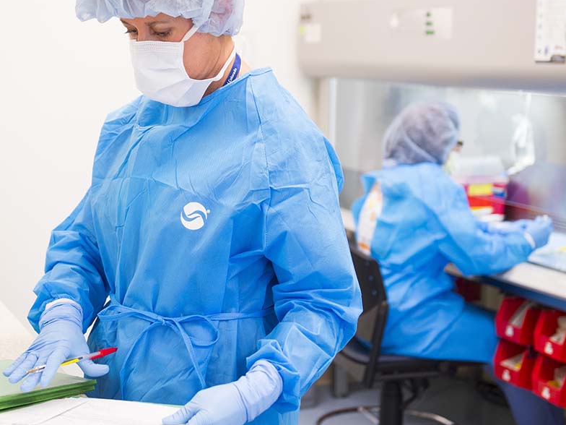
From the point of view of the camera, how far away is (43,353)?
125 centimetres

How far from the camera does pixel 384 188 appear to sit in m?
2.83

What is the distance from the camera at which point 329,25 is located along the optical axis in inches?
135

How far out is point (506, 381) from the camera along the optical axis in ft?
9.01

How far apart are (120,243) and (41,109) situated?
7.10 feet

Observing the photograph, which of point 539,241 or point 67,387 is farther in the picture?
point 539,241

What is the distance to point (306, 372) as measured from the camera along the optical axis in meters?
1.23

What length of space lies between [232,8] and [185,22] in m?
0.08

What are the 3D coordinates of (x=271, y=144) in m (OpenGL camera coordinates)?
(-0.02, 0.10, -1.30)

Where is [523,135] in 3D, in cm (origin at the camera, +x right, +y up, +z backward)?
(83, 27, -310)

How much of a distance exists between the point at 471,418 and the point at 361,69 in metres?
1.43

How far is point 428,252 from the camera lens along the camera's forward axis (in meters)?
2.78

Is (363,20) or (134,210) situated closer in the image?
(134,210)

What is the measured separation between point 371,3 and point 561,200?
0.95 metres

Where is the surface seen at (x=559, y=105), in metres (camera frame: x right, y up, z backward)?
(0.91, 0.35, -2.93)

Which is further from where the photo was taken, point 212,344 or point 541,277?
point 541,277

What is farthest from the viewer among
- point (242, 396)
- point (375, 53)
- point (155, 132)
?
point (375, 53)

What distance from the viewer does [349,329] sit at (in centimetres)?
130

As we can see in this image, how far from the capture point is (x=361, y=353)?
8.93 ft

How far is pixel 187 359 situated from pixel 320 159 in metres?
0.36

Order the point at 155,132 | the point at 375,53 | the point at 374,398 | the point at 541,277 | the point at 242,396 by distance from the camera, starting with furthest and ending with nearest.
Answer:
the point at 374,398 → the point at 375,53 → the point at 541,277 → the point at 155,132 → the point at 242,396

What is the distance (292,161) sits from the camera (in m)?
1.29

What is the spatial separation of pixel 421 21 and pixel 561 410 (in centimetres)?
132
